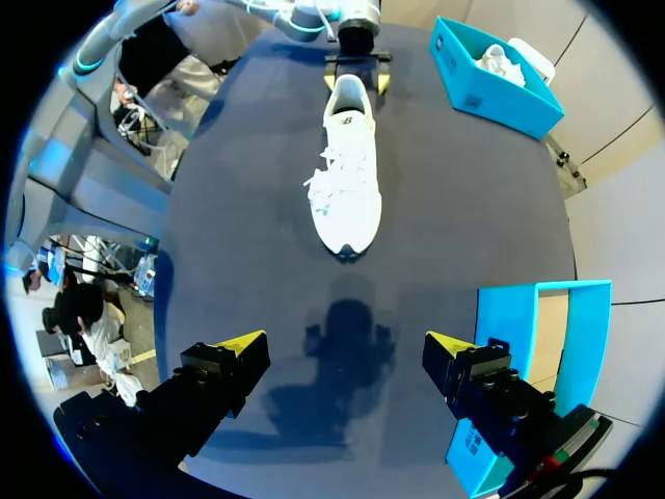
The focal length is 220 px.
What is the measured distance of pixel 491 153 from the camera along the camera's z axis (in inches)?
14.35

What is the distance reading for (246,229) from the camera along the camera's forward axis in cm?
35.0

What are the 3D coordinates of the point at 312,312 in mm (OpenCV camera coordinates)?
(-53, 87, 326)

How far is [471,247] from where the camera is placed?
335 mm

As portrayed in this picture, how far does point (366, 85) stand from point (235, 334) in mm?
588

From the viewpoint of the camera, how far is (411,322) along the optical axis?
31.9 centimetres

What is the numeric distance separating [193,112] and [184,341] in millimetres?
2196

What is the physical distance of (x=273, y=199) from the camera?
357 millimetres

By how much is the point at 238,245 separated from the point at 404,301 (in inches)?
11.45

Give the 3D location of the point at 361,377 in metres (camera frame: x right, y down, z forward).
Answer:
(0.022, 0.193, 0.307)

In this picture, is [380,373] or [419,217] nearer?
[380,373]

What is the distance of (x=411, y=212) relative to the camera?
0.347m

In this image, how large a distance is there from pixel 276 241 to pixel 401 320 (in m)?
0.235

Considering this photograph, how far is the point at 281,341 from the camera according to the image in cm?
31.9

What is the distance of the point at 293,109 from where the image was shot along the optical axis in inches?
15.40

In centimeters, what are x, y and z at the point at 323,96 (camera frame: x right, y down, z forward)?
(-5.3, -35.9, 39.6)

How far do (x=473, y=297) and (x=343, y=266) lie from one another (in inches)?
8.89

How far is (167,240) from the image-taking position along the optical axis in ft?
1.153

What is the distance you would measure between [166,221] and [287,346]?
37.7 cm

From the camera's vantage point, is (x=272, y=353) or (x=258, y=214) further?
(x=258, y=214)

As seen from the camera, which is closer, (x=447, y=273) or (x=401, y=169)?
(x=447, y=273)
